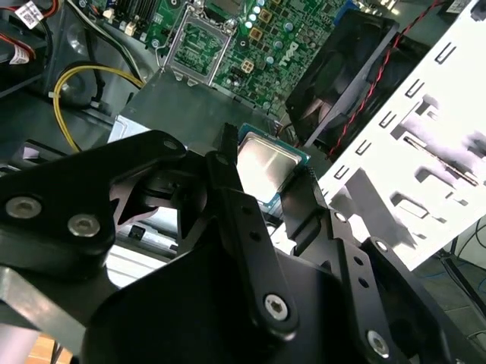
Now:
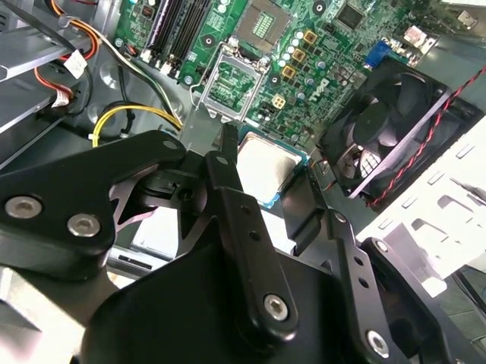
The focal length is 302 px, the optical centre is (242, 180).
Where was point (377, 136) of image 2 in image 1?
[334, 86]
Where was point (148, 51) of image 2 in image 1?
[110, 10]
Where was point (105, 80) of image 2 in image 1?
[73, 45]
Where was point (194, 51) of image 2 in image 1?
[159, 13]
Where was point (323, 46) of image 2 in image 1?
[291, 7]
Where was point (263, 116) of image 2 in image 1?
[232, 81]
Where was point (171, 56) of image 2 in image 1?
[137, 17]
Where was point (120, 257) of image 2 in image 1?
hidden
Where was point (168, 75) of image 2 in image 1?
[133, 36]
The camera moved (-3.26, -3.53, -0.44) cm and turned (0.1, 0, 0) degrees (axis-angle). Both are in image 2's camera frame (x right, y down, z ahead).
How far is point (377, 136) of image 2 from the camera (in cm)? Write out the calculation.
In image 1: (334, 86)
Lens distortion: small
Corrected for the turn = (334, 86) rotated by (-0.1, 0, 0) degrees = (334, 87)
Parallax in y = 87 - 136 = -49 px
Pixels from centre = 87 - 180 = -93 px
Depth = (focal length * move down - pixels from centre * move ahead) / parallax = (302 * (-3.53) - (-93) * (-0.44)) / (-49) = (-1066.06 - 40.92) / (-49) = -1106.98 / (-49) = 22.6 cm
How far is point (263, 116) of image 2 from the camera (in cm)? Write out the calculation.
In image 1: (232, 81)
Lens distortion: small
Corrected for the turn = (232, 81) rotated by (-0.1, 0, 0) degrees = (232, 82)
Parallax in y = 82 - 116 = -34 px
Pixels from centre = 82 - 180 = -98 px
Depth = (focal length * move down - pixels from centre * move ahead) / parallax = (302 * (-3.53) - (-98) * (-0.44)) / (-34) = (-1066.06 - 43.12) / (-34) = -1109.18 / (-34) = 32.6 cm
